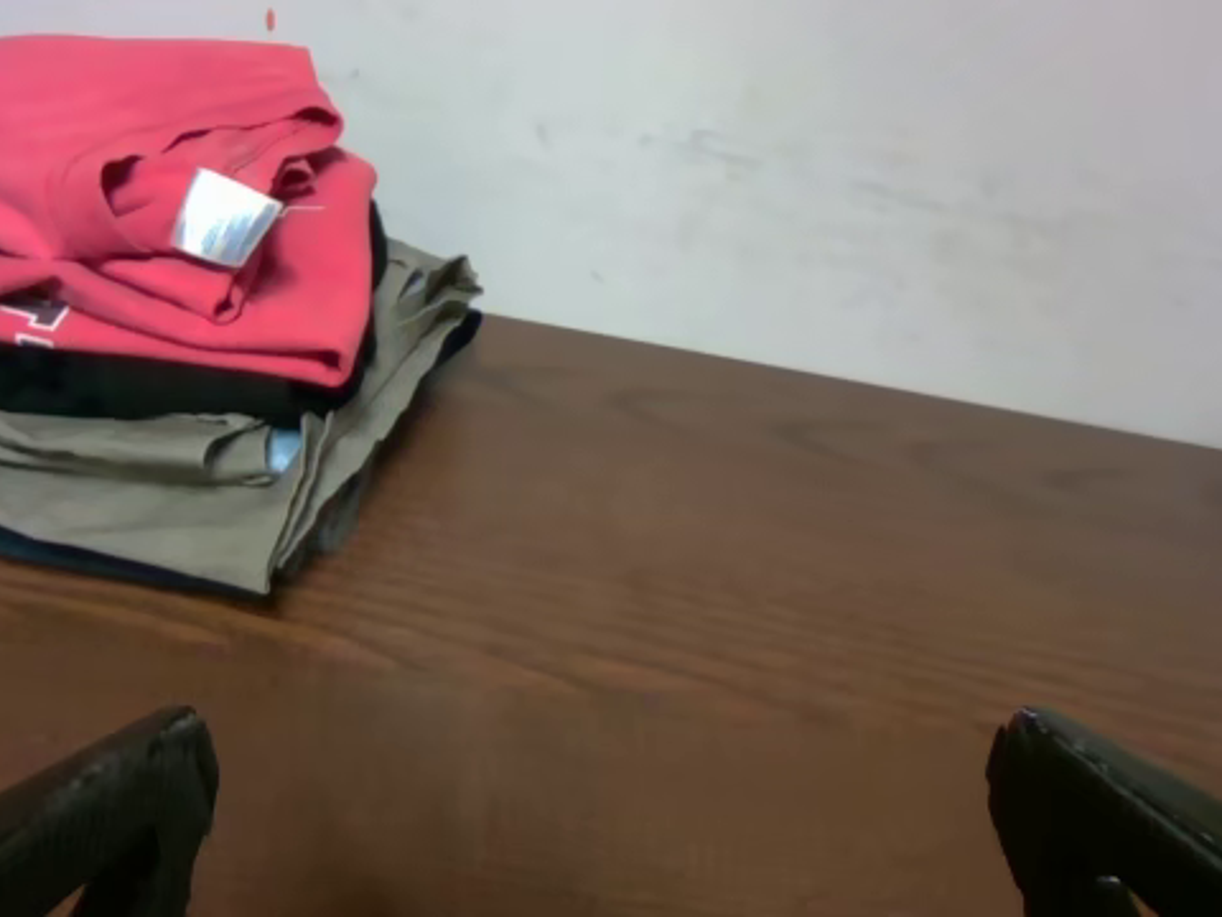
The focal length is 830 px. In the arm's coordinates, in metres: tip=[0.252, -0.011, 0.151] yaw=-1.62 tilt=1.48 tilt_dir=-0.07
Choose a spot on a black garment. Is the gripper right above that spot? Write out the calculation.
Black garment: at (70, 378)
Spot straight below the gripper: below the image
Offset right in the image ≈ -0.203 m
Offset up in the image ≈ 0.241 m
Image right, in the arm's axes = (cos(yaw), sin(yaw)) = (cos(-1.62), sin(-1.62)) = (-0.049, -0.999)
Image up, in the arm's axes = (-sin(yaw), cos(yaw)) = (0.999, -0.049)
Move = offset right × image right + offset up × image up = -0.203 × (-0.049, -0.999) + 0.241 × (0.999, -0.049) = (0.251, 0.191) m
Target = tip + move = (0.252, -0.011) + (0.251, 0.191) = (0.503, 0.180) m
Distance to move = √(0.251² + 0.191²) = 0.315 m
Lined up (within 0.02 m)? 0.315 ≥ 0.02, so no
